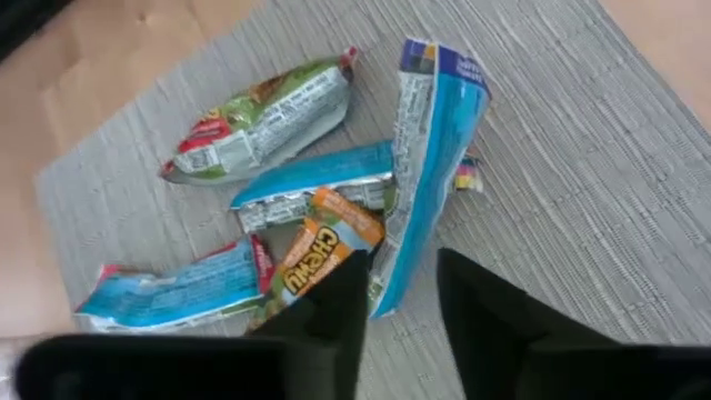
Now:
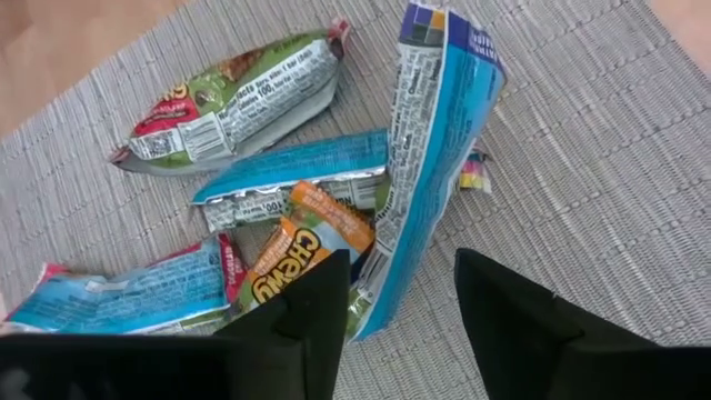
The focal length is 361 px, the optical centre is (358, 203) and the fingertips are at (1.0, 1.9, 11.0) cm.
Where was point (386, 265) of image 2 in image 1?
[395, 255]
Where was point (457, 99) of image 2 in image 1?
[447, 116]
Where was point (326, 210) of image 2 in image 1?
[342, 211]
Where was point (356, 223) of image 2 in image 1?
[368, 221]
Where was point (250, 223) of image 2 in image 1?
[278, 224]
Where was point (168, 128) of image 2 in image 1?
[206, 145]
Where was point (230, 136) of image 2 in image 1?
[258, 149]
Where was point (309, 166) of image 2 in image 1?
[327, 173]
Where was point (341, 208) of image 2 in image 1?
[355, 209]
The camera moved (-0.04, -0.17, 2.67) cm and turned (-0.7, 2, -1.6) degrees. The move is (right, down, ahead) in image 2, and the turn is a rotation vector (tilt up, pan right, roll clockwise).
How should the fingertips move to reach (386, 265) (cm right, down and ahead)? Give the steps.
Match in image 1: (395, 255)
Lens distortion: small
With the camera's turn undone = (395, 255) rotated by (0.7, -2, 1.6) degrees = (381, 251)
Shift in y = 251 - 265 = -14 px
Pixels from centre = 251 - 203 = 48 px
Depth = (focal length * move down - pixels from centre * move ahead) / shift = (361 * (-0.17) - 48 * 2.67) / (-14) = (-61.37 - 128.16) / (-14) = -189.53 / (-14) = 13.5 cm
Right of the camera = (x - centre x) * depth / focal length = (386 - 358) * 13.5 / 361 = 1.0 cm
Down from the camera = (y - centre y) * depth / focal length = (265 - 203) * 13.5 / 361 = 2.3 cm
Offset = (right, down, depth) - fingertips = (1.0, 2.3, 13.5) - (1.0, 1.9, 11.0) = (0.0, 0.4, 2.5) cm
If I closed now, would that point be between the fingertips? no
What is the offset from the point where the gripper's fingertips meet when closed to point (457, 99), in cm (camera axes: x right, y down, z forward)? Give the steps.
Match in image 1: (447, 116)
Lens distortion: small
With the camera's turn undone = (447, 116) rotated by (0.7, -2, 1.6) degrees = (436, 114)
Shift in x = 436 - 457 = -21 px
Pixels from centre = 436 - 358 = 78 px
Depth = (focal length * move right - pixels from centre * move ahead) / shift = (361 * (-0.04) - 78 * 2.67) / (-21) = (-14.44 - 208.26) / (-21) = -222.7 / (-21) = 10.6 cm
Right of the camera = (x - centre x) * depth / focal length = (457 - 358) * 10.6 / 361 = 2.9 cm
Down from the camera = (y - centre y) * depth / focal length = (99 - 203) * 10.6 / 361 = -3.1 cm
Offset = (right, down, depth) - fingertips = (2.9, -3.1, 10.6) - (1.0, 1.9, 11.0) = (1.9, -5.0, -0.4) cm
If I closed now, would that point be between the fingertips? no
